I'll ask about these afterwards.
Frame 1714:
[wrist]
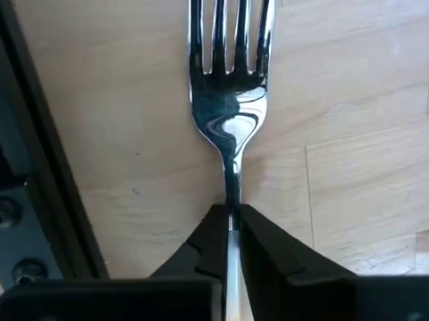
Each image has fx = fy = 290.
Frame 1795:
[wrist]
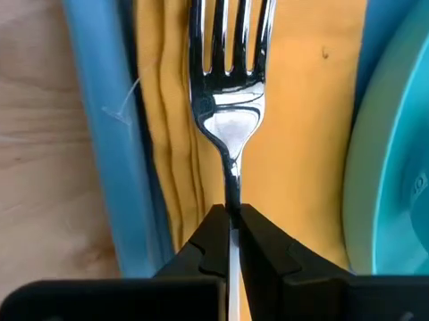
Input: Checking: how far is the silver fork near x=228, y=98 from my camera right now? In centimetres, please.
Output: Approx. 9.4 centimeters.
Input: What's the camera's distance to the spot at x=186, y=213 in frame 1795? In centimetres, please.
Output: Approx. 10.9 centimeters.
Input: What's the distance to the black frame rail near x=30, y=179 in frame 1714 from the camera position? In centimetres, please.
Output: Approx. 8.4 centimeters.
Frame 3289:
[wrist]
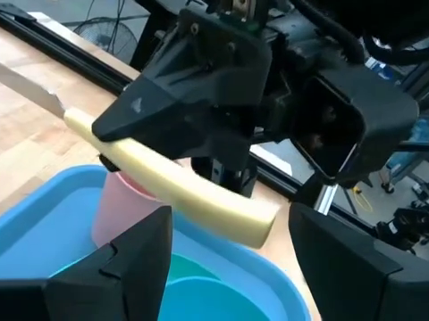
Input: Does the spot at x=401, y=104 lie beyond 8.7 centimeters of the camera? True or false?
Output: True.
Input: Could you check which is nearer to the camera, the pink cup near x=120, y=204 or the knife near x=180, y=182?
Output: The knife.
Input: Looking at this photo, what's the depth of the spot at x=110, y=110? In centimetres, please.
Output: Approx. 12.7 centimeters.
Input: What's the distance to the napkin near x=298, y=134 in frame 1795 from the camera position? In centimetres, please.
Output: Approx. 14.6 centimeters.
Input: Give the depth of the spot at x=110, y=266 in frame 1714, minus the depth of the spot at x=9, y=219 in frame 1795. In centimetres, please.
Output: 2.4 centimeters.
